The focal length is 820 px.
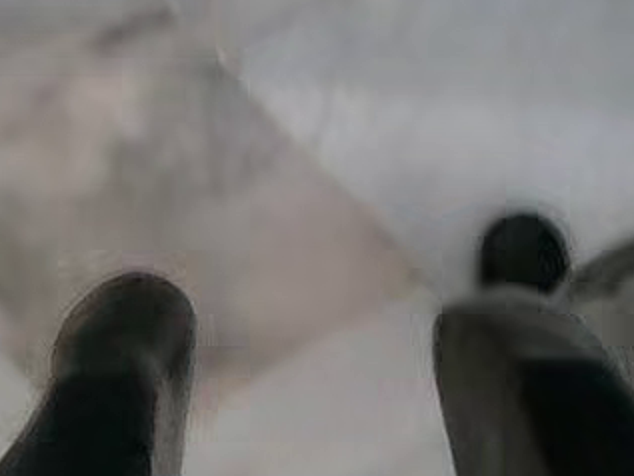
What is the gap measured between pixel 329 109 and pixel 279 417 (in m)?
0.243

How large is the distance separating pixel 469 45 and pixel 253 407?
32.0 cm

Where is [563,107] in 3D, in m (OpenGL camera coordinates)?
(0.175, 0.093, -0.603)

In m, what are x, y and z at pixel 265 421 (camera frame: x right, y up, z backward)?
(-0.043, -0.146, -0.644)

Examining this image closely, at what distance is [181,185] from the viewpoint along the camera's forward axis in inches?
24.88

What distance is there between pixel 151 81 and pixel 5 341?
0.813ft

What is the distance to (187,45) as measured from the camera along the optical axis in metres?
0.622

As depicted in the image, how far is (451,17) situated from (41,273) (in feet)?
1.227

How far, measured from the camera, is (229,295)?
0.637m

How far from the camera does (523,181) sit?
0.609 m

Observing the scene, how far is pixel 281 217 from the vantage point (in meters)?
0.629

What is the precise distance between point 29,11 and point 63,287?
0.218 m

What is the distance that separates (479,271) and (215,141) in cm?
22.2

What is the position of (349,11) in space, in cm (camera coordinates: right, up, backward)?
(2.2, 16.7, -61.1)

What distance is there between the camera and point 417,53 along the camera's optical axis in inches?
23.99

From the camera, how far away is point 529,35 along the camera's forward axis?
1.976ft

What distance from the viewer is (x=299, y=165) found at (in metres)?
0.624

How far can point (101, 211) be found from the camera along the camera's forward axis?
63.9cm
